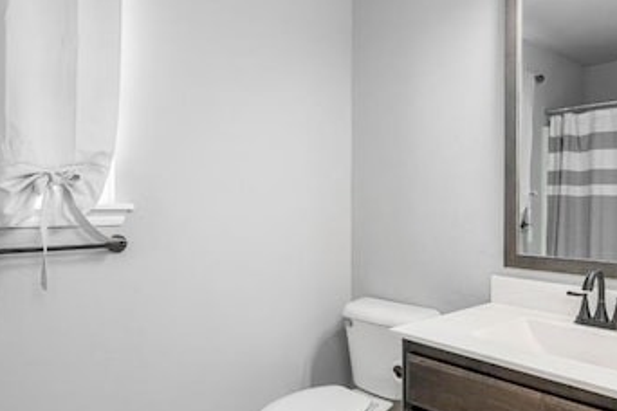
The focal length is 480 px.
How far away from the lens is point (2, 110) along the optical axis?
1651mm

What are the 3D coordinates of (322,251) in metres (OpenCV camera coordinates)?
(0.09, 0.23, 2.40)

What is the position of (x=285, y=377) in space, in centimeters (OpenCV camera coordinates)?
(-8, 80, 228)

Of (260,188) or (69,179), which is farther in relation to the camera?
(260,188)

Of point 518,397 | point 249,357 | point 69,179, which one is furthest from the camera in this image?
point 249,357

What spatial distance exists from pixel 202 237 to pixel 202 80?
0.64m

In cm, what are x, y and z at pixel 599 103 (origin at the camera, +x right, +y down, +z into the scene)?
(99, -35, 146)

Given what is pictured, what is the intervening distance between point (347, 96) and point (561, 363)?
1.74m

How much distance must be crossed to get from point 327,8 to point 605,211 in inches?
65.1

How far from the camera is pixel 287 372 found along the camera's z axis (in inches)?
90.1

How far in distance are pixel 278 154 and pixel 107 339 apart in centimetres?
100

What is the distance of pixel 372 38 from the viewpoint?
2.35 metres

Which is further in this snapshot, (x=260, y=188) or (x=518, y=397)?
(x=260, y=188)

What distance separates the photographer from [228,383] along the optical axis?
6.96ft

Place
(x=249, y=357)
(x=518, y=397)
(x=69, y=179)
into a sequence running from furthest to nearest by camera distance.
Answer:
(x=249, y=357) > (x=69, y=179) > (x=518, y=397)

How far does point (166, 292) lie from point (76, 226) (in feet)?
1.34

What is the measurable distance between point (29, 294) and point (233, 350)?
2.56 ft

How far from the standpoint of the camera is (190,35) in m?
2.03

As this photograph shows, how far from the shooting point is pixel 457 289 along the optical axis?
1940 mm

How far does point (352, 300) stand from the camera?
249 cm

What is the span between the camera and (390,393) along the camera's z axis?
203cm

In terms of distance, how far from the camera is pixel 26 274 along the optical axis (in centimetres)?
173
